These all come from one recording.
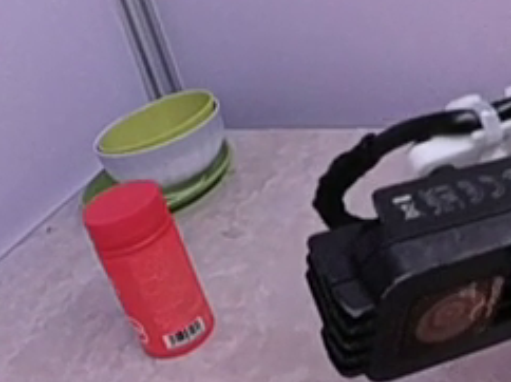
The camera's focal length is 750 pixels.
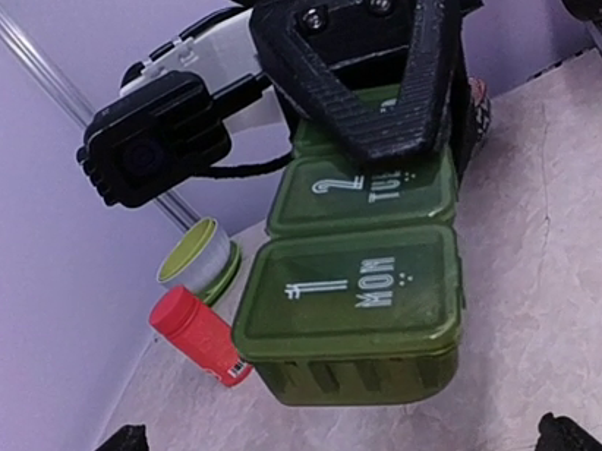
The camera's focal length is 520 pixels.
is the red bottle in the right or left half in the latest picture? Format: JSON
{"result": "left"}

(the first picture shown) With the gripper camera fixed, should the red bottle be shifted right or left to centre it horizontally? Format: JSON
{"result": "right"}

